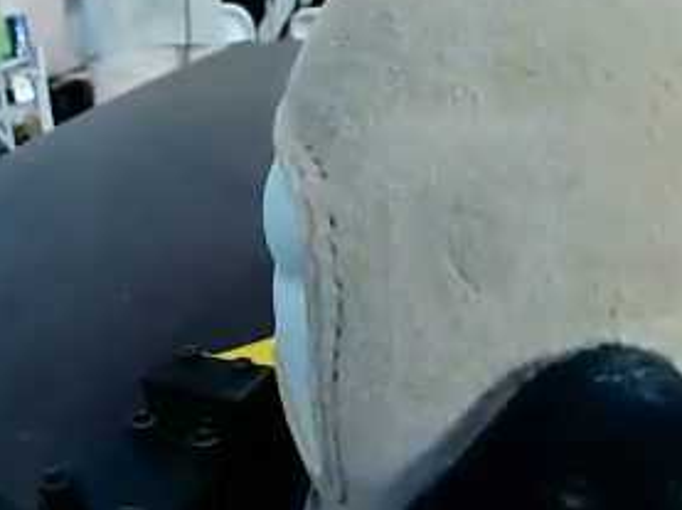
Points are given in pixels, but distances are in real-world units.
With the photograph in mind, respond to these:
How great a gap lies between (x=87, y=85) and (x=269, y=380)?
3.243ft

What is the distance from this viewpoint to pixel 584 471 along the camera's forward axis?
0.156 feet

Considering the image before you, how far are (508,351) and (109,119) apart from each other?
0.509 metres

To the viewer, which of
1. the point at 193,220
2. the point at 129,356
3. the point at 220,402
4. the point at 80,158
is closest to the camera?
the point at 220,402

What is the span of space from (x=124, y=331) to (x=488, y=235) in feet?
0.558

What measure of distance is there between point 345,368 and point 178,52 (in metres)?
1.028

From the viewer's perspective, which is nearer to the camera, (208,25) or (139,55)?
(139,55)

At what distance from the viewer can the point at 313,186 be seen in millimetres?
56

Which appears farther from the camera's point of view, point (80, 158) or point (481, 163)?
point (80, 158)

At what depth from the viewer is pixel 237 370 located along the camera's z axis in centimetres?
9.5

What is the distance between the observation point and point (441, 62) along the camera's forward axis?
0.048 meters

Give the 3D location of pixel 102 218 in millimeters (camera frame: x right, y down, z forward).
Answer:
(-138, -13, 275)

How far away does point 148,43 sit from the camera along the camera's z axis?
0.894 metres

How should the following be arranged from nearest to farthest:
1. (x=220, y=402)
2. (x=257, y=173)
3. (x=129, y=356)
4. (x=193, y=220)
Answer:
(x=220, y=402) < (x=129, y=356) < (x=193, y=220) < (x=257, y=173)

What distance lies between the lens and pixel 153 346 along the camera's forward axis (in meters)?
0.177

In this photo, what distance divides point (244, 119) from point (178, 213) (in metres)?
0.177

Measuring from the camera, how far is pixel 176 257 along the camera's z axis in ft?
0.758

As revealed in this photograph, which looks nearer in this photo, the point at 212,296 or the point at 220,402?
the point at 220,402

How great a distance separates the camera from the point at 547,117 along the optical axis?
46mm

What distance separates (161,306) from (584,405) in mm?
178

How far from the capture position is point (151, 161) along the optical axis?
1.152 ft

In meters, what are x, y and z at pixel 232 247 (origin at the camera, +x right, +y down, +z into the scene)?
(-0.050, -0.002, 0.235)

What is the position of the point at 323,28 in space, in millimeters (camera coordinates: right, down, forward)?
(-3, -24, 52)
